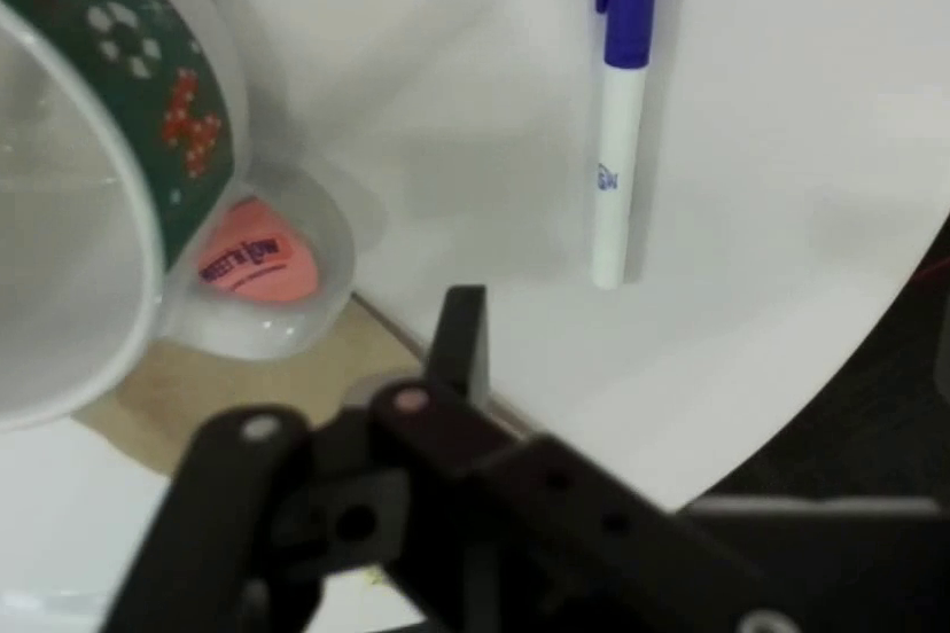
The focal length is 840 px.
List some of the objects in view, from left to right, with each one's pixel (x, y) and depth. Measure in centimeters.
- brown paper napkin: [153, 415]; 28.9 cm
- pink sweetener packet: [254, 254]; 26.6 cm

